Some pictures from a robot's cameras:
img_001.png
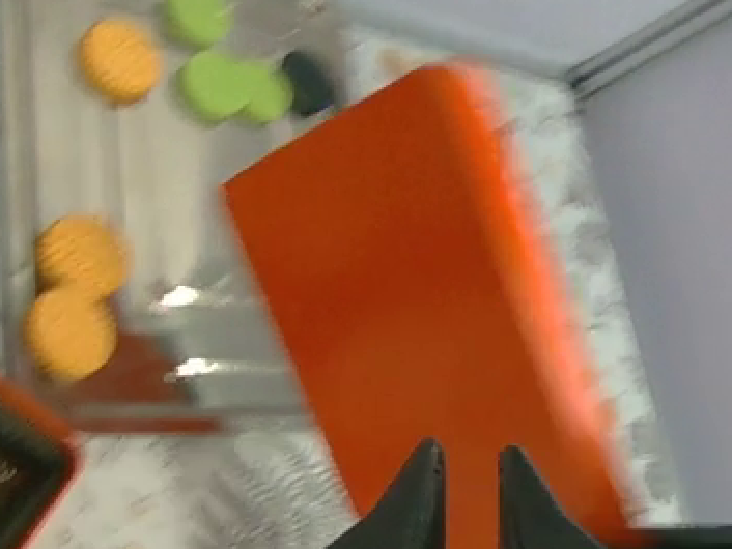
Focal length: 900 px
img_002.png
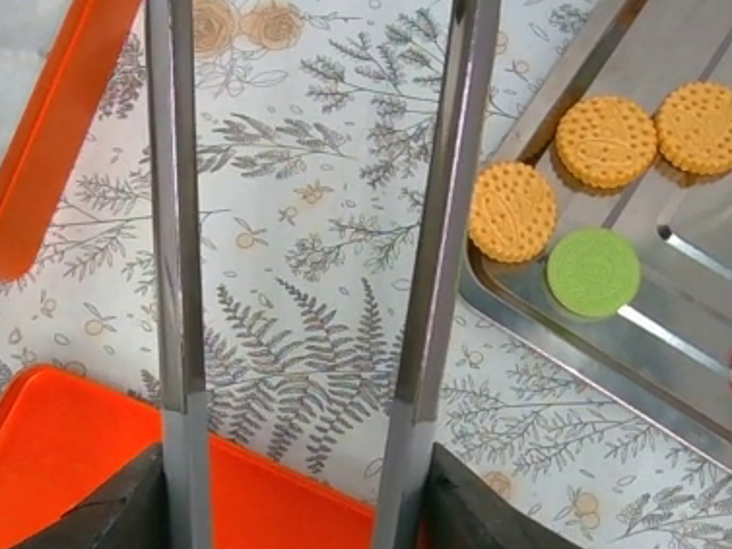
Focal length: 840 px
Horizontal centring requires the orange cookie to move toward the left.
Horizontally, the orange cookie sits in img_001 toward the left.
